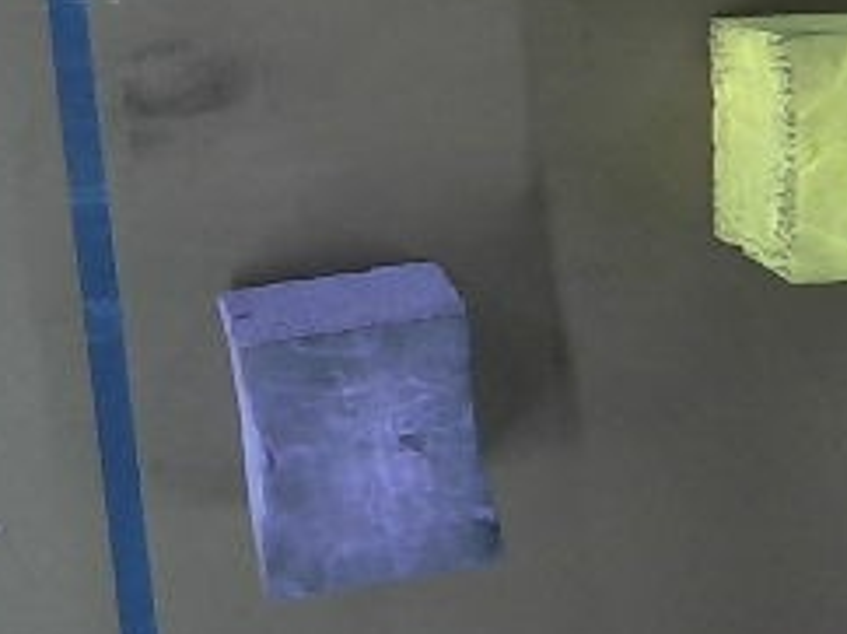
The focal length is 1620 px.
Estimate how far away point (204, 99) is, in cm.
42.7
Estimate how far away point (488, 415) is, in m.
0.444
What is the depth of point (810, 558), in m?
0.455
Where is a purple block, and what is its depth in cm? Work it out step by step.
Position in the image: (351, 366)
Endpoints: (337, 278), (384, 579)
Apparent size = √((384 - 337)² + (579 - 278)²) = 305 px
True size ≈ 7.5 cm
Distance = focal length · true size / apparent size = 1620 · 7.5 / 305 = 39.8 cm
